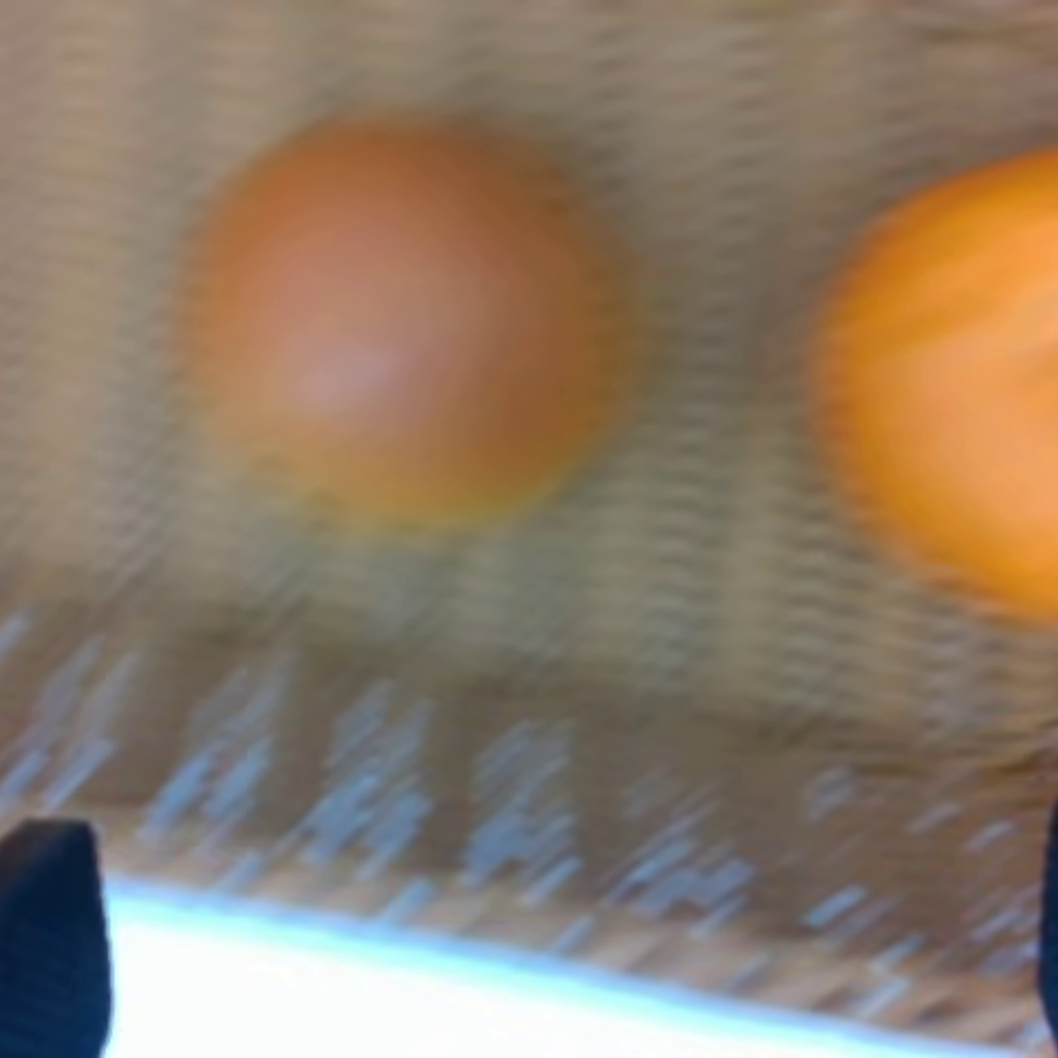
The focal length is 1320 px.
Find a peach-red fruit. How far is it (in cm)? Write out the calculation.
Position in the image: (400, 320)
Opposite edges: (218, 212), (598, 433)
Apparent span = √((598 - 218)² + (433 - 212)²) = 440 px
Actual span ≈ 7.0 cm
Depth = focal length · actual span / apparent span = 1320 · 7.0 / 440 = 21.0 cm
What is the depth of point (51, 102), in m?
0.24
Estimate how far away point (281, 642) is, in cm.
25.4
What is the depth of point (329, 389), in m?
0.20
